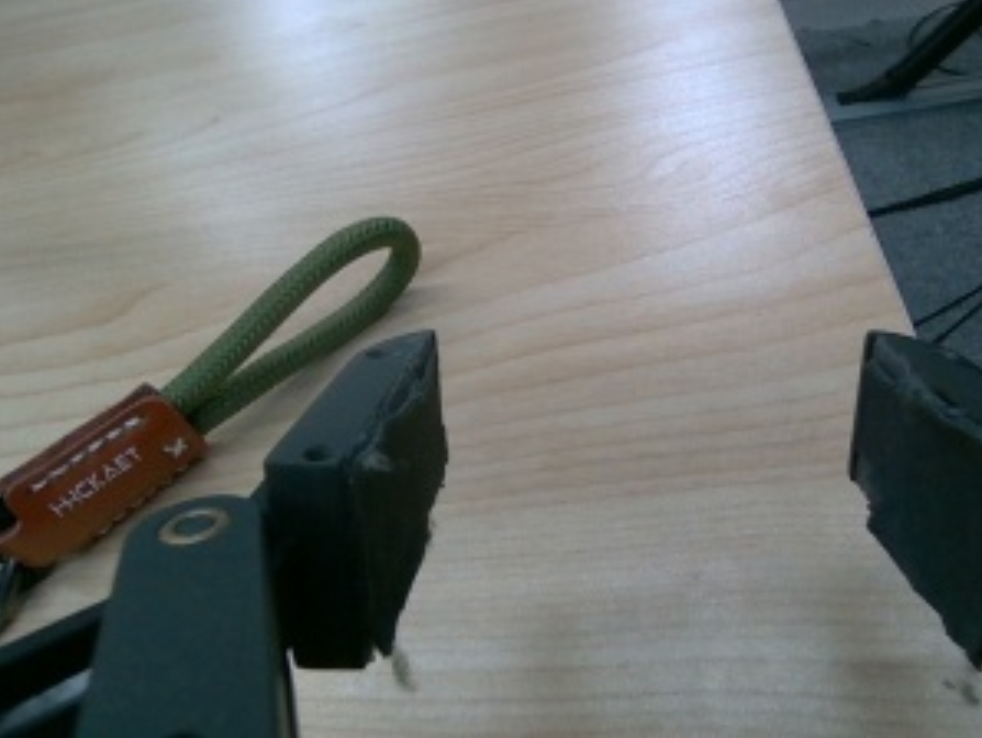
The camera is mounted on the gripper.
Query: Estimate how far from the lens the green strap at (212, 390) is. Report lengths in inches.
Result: 6.1 inches
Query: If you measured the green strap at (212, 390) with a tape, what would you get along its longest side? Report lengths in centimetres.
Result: 6.4 centimetres
